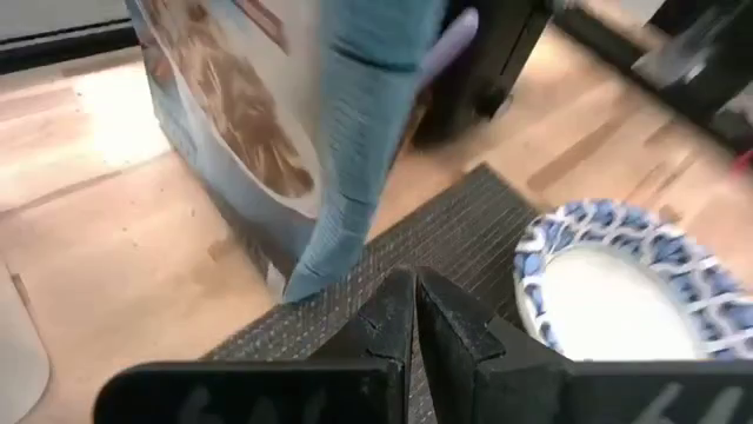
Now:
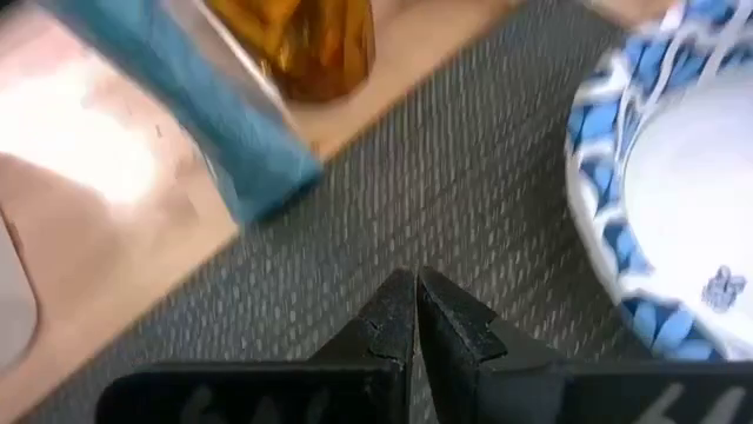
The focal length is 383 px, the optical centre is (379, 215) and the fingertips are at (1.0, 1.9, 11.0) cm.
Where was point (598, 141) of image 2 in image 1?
[533, 275]
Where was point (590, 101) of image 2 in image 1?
[527, 251]
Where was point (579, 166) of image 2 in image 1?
[524, 287]
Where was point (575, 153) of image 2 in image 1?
[522, 279]
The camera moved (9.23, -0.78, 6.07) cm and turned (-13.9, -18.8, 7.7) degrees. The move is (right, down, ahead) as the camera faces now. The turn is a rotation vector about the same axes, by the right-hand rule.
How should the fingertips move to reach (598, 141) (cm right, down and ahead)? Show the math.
Match in image 1: (533, 275)
Lens distortion: small
With the camera's turn undone = (533, 275) rotated by (13.9, 18.8, -7.7) degrees = (710, 148)
Parallax in x = 710 - 598 = 112 px
Pixels from centre = 710 - 379 = 331 px
Depth = (focal length × move right - pixels from centre × move ahead) / parallax = (383 × 9.23 - 331 × 6.07) / 112 = (3535.09 - 2009.17) / 112 = 1525.92 / 112 = 13.6 cm
Right of the camera = (x - centre x) × depth / focal length = (598 - 379) × 13.6 / 383 = 7.8 cm
Down from the camera = (y - centre y) × depth / focal length = (141 - 215) × 13.6 / 383 = -2.6 cm
Offset = (right, down, depth) - fingertips = (7.8, -2.6, 13.6) - (1.0, 1.9, 11.0) = (6.8, -4.5, 2.6) cm
Between the fingers? no
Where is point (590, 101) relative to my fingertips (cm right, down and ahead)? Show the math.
Match in image 1: (527, 251)
Lens distortion: small
With the camera's turn undone = (527, 251) rotated by (13.9, 18.8, -7.7) degrees = (701, 120)
Parallax in x = 701 - 590 = 111 px
Pixels from centre = 701 - 379 = 322 px
Depth = (focal length × move right - pixels from centre × move ahead) / parallax = (383 × 9.23 - 322 × 6.07) / 111 = (3535.09 - 1954.54) / 111 = 1580.55 / 111 = 14.2 cm
Right of the camera = (x - centre x) × depth / focal length = (590 - 379) × 14.2 / 383 = 7.8 cm
Down from the camera = (y - centre y) × depth / focal length = (101 - 215) × 14.2 / 383 = -4.2 cm
Offset = (right, down, depth) - fingertips = (7.8, -4.2, 14.2) - (1.0, 1.9, 11.0) = (6.8, -6.1, 3.2) cm
Between the fingers? no
